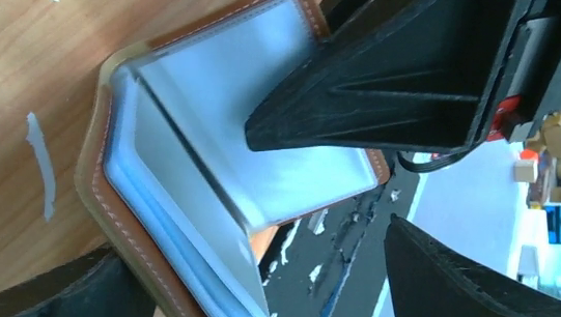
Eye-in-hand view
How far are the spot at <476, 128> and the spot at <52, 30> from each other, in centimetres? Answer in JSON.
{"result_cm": 14.3}
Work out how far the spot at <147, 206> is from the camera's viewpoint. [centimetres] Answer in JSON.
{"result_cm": 10.5}
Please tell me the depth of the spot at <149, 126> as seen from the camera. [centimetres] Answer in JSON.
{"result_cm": 13.0}
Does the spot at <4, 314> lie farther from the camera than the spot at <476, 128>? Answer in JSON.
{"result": false}
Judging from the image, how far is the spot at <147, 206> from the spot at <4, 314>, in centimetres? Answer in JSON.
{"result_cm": 4.1}
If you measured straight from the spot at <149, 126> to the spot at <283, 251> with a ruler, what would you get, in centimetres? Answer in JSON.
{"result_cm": 13.2}
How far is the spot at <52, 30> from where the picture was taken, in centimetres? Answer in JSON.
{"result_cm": 14.4}
